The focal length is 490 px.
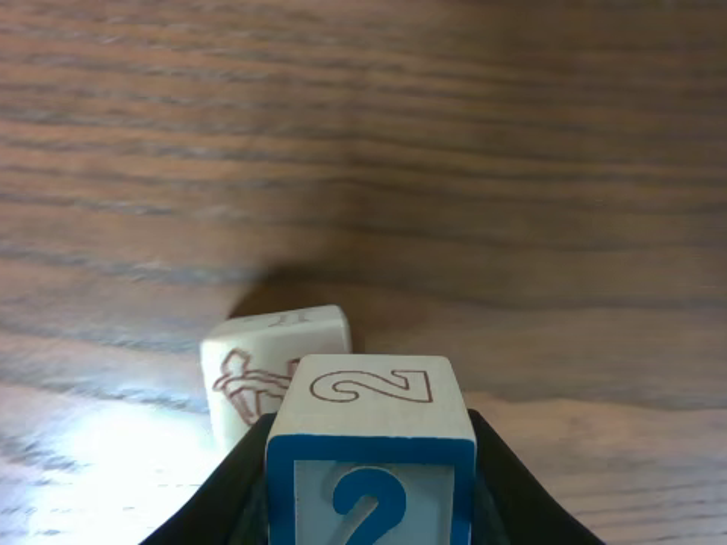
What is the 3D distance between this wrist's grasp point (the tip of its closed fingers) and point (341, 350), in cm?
2.9

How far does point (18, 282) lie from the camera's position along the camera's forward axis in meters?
0.123

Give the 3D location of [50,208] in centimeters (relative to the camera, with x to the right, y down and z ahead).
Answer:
(-7.9, -1.6, 12.3)

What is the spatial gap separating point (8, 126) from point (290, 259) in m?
0.078

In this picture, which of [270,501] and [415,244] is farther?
[415,244]

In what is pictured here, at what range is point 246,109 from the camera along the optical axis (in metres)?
0.128

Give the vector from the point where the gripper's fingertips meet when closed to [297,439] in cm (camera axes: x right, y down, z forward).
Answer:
(-0.9, -1.0, -2.3)

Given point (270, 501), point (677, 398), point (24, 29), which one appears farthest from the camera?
point (677, 398)

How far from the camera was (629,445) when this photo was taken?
0.144 meters

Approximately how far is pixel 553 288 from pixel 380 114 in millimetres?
68

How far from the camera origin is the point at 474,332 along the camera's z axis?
0.451 ft

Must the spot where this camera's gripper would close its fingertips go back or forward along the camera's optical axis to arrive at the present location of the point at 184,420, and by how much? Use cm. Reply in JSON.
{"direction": "forward", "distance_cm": 3.4}

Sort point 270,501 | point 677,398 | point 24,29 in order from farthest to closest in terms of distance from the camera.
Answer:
point 677,398 → point 24,29 → point 270,501

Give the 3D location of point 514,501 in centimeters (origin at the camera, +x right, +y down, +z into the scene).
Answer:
(1.9, 2.9, 6.1)

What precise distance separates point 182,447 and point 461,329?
0.081m

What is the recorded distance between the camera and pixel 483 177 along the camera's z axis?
0.446 ft

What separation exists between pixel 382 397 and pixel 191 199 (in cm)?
7.6

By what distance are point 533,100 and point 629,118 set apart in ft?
0.095

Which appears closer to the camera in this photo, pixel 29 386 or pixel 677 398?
pixel 29 386

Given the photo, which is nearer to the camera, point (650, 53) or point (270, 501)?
point (270, 501)

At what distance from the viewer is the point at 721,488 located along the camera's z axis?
0.148 meters

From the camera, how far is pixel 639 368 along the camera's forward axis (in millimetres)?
143

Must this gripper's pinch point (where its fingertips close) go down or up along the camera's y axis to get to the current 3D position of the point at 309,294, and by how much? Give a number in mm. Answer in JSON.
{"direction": "up", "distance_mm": 29}

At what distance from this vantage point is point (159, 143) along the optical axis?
126 millimetres

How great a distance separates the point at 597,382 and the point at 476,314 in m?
0.042

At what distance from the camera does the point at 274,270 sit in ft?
0.428

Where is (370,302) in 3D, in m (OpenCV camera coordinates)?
(0.002, 0.008, 0.134)
